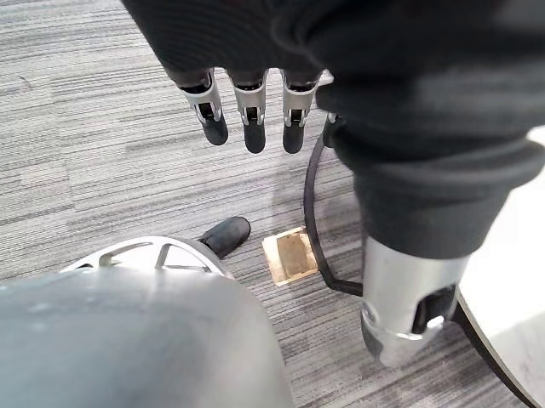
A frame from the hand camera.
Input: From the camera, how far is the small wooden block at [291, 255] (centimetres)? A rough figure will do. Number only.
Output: 60
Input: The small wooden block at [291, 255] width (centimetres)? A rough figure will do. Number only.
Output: 11
